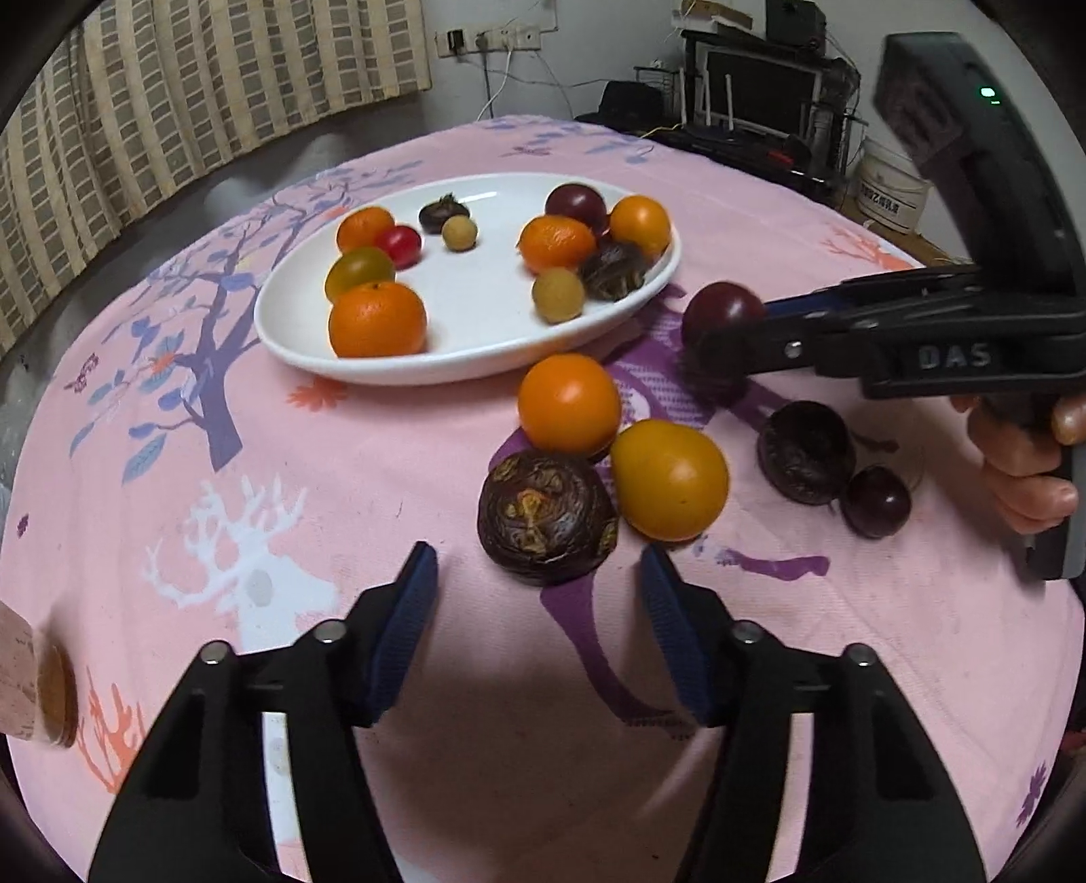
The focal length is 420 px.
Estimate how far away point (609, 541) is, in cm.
12.3
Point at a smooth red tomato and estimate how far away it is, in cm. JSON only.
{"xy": [401, 240], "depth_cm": 23.6}
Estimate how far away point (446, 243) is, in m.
0.252
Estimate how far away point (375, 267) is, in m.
0.199
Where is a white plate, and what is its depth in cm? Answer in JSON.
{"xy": [488, 329], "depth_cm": 20.0}
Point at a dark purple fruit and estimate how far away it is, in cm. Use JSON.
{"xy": [805, 445], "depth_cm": 13.2}
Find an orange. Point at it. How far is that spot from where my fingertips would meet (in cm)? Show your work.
Where the fingertips would meet: at (536, 556), depth: about 13.1 cm
Orange: at (567, 400), depth: about 13.8 cm
Forward = object depth - fingertip depth = 13.8 - 13.1 = 0.7 cm
Right of the fingertips: about 1.0 cm
Down from the fingertips: about -5.0 cm
Straight-line distance = sqrt(forward^2 + right^2 + down^2) = sqrt(0.7^2 + 1.0^2 + (-5.0)^2) = 5.1 cm
